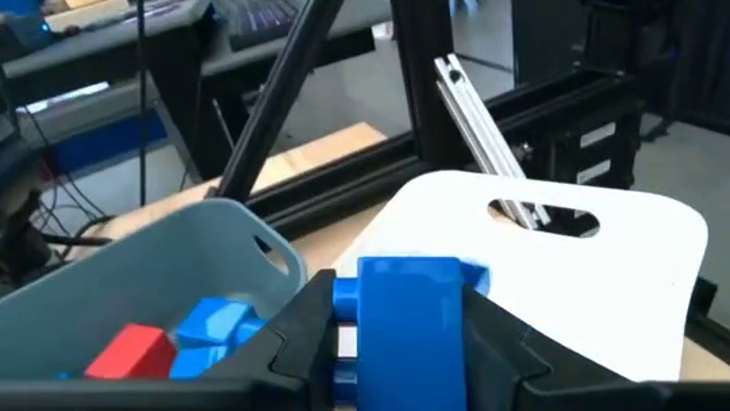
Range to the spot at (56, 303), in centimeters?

25.2 centimeters.

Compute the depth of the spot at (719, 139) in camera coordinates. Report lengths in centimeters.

172.6 centimeters.

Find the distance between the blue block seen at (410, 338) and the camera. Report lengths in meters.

0.079 meters.

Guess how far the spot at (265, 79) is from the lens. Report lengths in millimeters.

716 millimeters.

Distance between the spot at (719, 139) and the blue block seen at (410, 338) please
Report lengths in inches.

84.4 inches.

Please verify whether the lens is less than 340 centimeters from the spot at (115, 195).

Yes.

